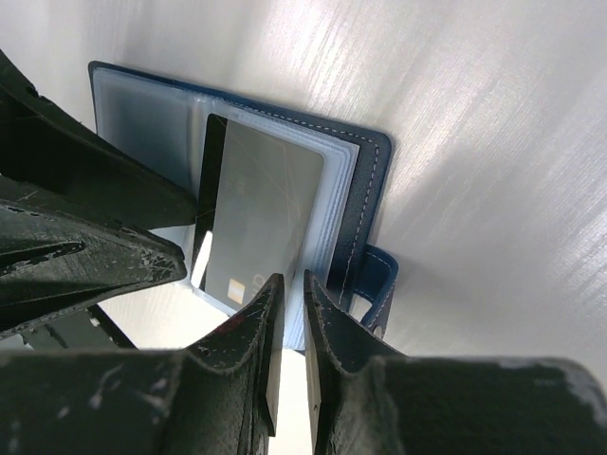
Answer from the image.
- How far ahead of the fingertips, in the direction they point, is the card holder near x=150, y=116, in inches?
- In the pointing direction, the distance still to close between the jaws and the card holder near x=150, y=116 is 3 in.
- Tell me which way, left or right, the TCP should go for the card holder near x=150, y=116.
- Aligning the TCP with the card holder near x=150, y=116 requires a shift to the left.
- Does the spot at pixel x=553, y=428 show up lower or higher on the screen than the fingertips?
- In the picture, the spot at pixel x=553, y=428 appears lower than the fingertips.
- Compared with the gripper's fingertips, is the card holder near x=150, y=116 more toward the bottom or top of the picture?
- The card holder near x=150, y=116 is nearer the top of the picture than the gripper's fingertips.
